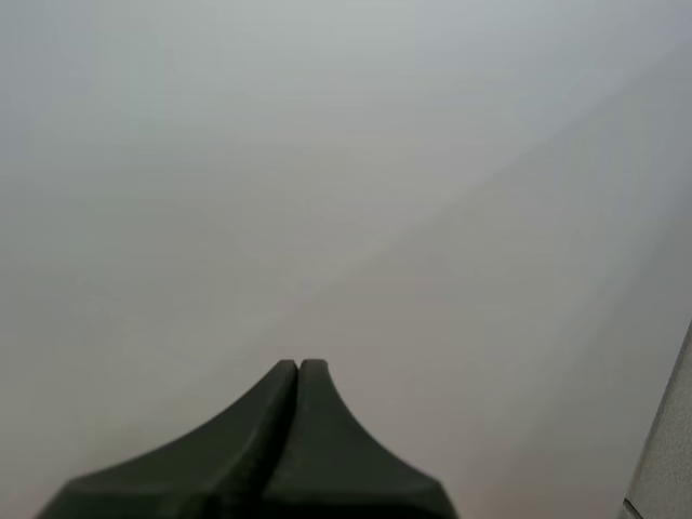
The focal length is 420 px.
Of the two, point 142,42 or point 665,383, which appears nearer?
point 142,42

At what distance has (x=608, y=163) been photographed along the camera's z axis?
0.37 m

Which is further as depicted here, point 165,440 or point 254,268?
point 165,440

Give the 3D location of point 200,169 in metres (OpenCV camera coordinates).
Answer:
(-0.116, -0.074, 0.328)

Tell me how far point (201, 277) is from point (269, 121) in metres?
0.14

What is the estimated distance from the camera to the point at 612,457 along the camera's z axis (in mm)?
497

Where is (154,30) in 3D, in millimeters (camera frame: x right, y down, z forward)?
(-136, -163, 289)

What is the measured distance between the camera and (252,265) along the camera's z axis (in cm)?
36.3

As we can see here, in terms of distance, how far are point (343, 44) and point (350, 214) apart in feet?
0.43

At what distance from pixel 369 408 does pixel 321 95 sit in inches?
11.91

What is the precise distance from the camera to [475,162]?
1.153ft

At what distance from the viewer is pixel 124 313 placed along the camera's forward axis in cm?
36.7

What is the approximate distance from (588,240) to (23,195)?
1.587 feet

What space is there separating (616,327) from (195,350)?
0.42 meters

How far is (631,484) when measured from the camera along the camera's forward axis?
1.695ft

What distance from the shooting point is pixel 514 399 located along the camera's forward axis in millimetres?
449

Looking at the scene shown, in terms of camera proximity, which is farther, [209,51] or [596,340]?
[596,340]

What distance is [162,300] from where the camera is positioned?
14.42 inches

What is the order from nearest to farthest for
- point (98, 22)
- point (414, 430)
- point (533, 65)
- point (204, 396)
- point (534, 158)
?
1. point (98, 22)
2. point (533, 65)
3. point (534, 158)
4. point (204, 396)
5. point (414, 430)

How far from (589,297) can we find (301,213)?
0.974 ft

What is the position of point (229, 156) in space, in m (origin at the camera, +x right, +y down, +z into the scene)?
(-0.093, -0.084, 0.327)

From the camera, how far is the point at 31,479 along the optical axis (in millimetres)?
424

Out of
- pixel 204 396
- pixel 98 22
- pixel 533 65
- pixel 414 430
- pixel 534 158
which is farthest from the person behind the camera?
pixel 414 430
